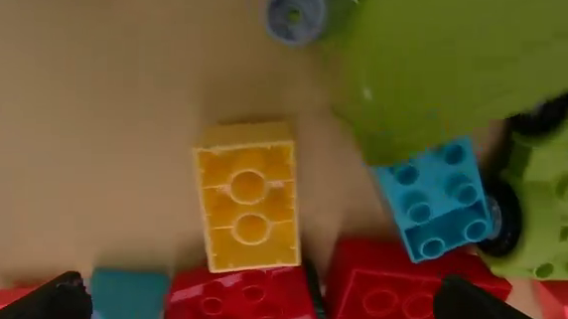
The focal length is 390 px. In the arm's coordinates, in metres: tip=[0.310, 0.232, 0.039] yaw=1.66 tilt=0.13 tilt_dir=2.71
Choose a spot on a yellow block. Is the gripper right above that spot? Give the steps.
Yellow block: at (248, 197)
Where the gripper would land: (252, 214)
Error right in the image ≈ -0.001 m
Error up in the image ≈ 0.006 m
Image right, in the arm's axes = (cos(yaw), sin(yaw)) = (cos(1.66), sin(1.66)) = (-0.089, 0.996)
Image up, in the arm's axes = (-sin(yaw), cos(yaw)) = (-0.996, -0.089)
Move = error right × image right + error up × image up = -0.001 × (-0.089, 0.996) + 0.006 × (-0.996, -0.089) = (-0.006, -0.002) m
Goal = tip + move = (0.310, 0.232) + (-0.006, -0.002) = (0.304, 0.230) m
Length of the move = √((-0.006)² + (-0.002)²) = 0.006 m
Lined up (within 0.02 m)? 0.006 < 0.02, so yes
